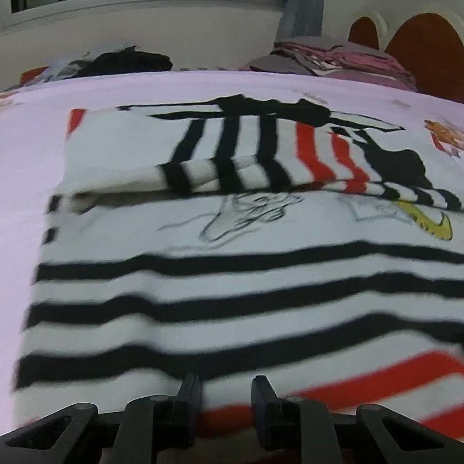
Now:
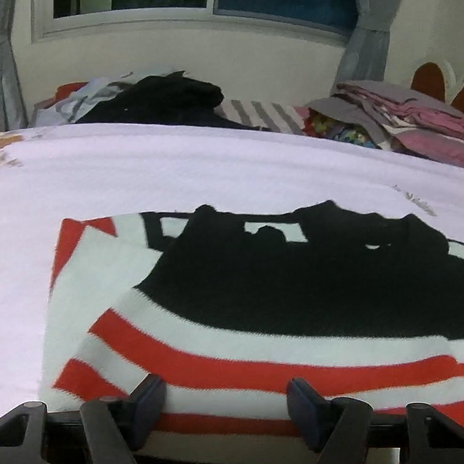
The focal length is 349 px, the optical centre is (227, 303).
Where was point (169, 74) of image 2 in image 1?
[122, 50]
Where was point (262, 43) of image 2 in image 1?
[204, 15]
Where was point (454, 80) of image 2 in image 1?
[385, 29]
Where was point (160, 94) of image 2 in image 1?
[116, 66]
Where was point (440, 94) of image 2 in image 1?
[374, 43]
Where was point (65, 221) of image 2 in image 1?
[73, 109]
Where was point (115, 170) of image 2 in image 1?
[96, 96]
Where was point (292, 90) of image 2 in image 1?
[235, 54]
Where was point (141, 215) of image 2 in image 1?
[119, 108]
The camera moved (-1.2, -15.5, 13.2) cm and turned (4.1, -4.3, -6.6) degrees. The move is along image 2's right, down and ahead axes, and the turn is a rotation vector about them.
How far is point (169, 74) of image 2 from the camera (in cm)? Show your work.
Match in image 1: (122, 50)
Lens distortion: too large to triangulate
Depth by eye ≈ 111.1 cm
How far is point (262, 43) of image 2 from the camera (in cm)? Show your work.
Match in image 1: (204, 15)
Lens distortion: too large to triangulate
Depth by eye ≈ 134.4 cm
